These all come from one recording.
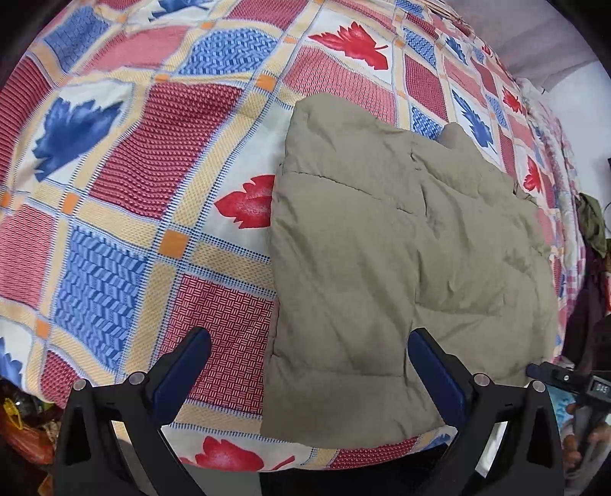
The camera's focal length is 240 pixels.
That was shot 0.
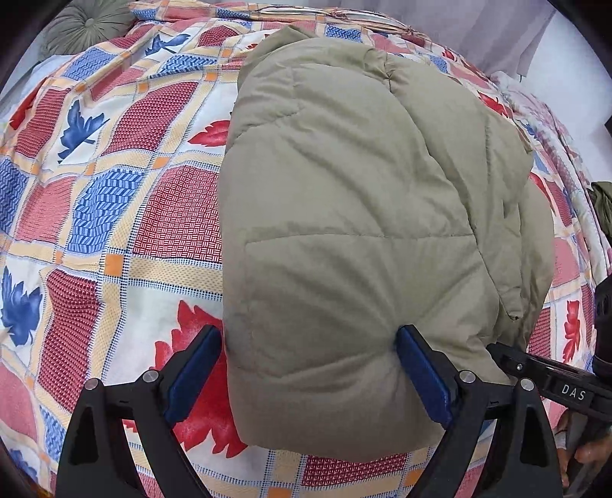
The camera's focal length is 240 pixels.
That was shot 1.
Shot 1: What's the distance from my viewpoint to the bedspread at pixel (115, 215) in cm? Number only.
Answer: 16.4
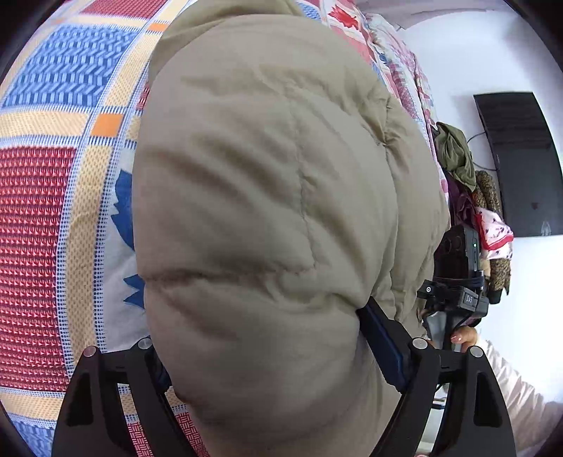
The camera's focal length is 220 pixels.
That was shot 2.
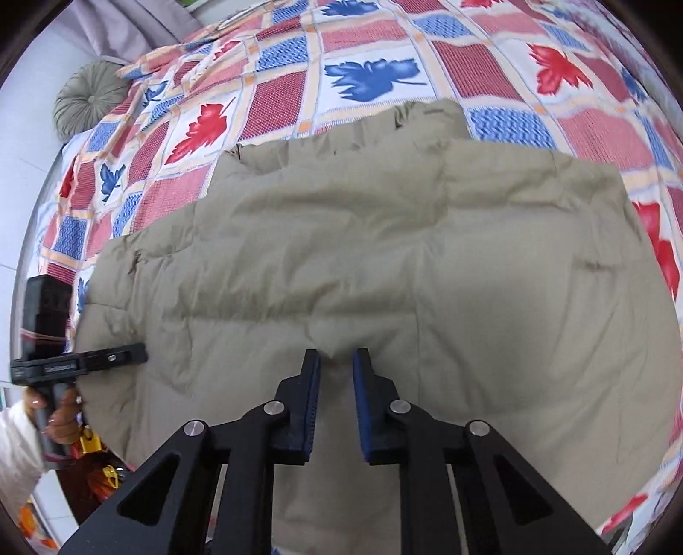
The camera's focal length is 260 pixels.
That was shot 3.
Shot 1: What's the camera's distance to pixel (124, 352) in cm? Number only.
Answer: 13.9
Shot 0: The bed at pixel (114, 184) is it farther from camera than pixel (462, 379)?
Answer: Yes
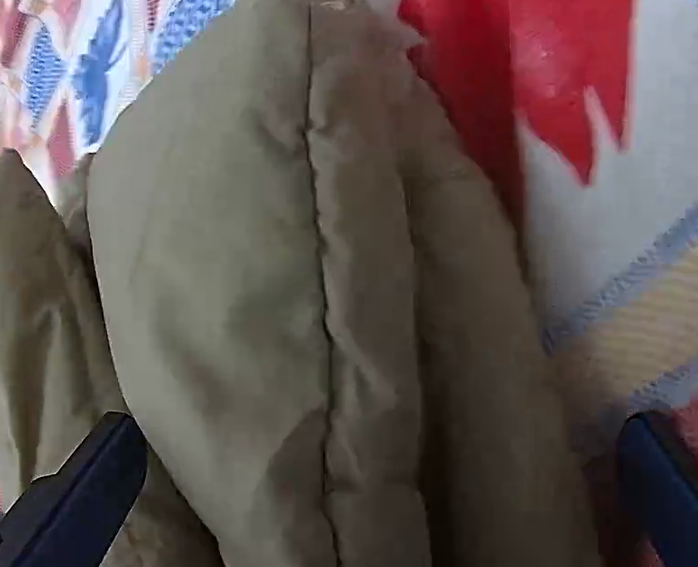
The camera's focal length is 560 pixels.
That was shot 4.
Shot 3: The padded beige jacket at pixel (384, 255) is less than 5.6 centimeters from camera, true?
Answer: No
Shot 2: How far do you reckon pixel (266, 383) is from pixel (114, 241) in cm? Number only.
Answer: 10.6
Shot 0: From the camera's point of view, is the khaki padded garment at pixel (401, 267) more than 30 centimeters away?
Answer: No
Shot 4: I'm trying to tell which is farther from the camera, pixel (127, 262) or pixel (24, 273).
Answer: pixel (24, 273)
